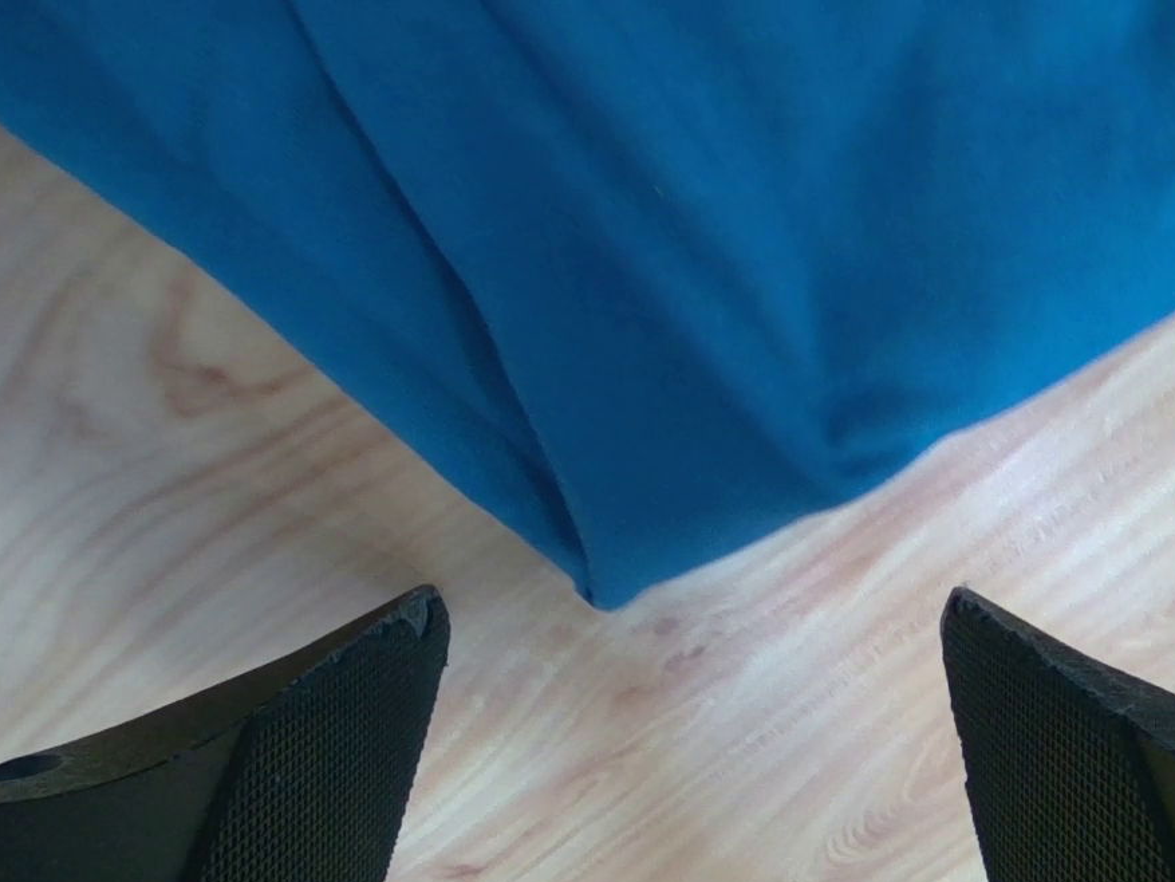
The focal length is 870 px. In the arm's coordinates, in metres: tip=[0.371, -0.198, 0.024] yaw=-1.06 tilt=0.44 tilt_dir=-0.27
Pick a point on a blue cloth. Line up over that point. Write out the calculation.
Blue cloth: at (682, 245)
Where the gripper would land: (676, 579)
Offset right in the picture ≈ 0.002 m
Offset up in the picture ≈ 0.059 m
Picture right, in the arm's axes = (cos(yaw), sin(yaw)) = (cos(-1.06), sin(-1.06)) = (0.489, -0.872)
Picture up, in the arm's axes = (-sin(yaw), cos(yaw)) = (0.872, 0.489)
Move = offset right × picture right + offset up × picture up = 0.002 × (0.489, -0.872) + 0.059 × (0.872, 0.489) = (0.052, 0.027) m
Target = tip + move = (0.371, -0.198) + (0.052, 0.027) = (0.423, -0.171) m
Length of the move = √(0.052² + 0.027²) = 0.059 m
Lined up already (within 0.02 m)? 0.059 ≥ 0.02, so no
